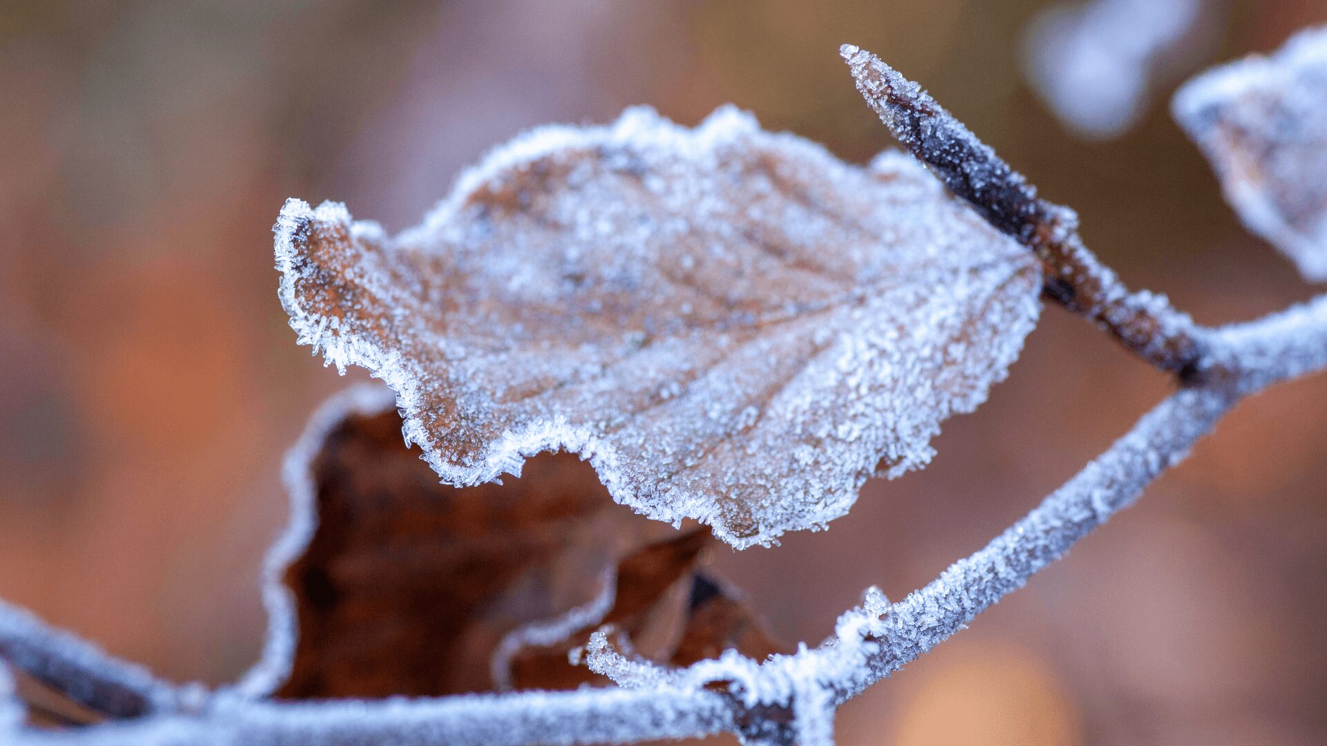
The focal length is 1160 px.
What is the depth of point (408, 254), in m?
0.096
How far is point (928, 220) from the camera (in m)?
0.102
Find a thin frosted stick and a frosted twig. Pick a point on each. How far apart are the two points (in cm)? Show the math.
Thin frosted stick: pixel (1025, 217), depth ≈ 8.8 cm
Frosted twig: pixel (421, 724), depth ≈ 8.0 cm
Difference in the image plane ≈ 5.7 cm
Depth difference = 8.8 - 8.0 = 0.8 cm
Straight-line distance = √(difference in the image plane² + depth difference²) = √(5.7² + 0.8²) = 5.8 cm
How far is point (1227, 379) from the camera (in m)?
0.096
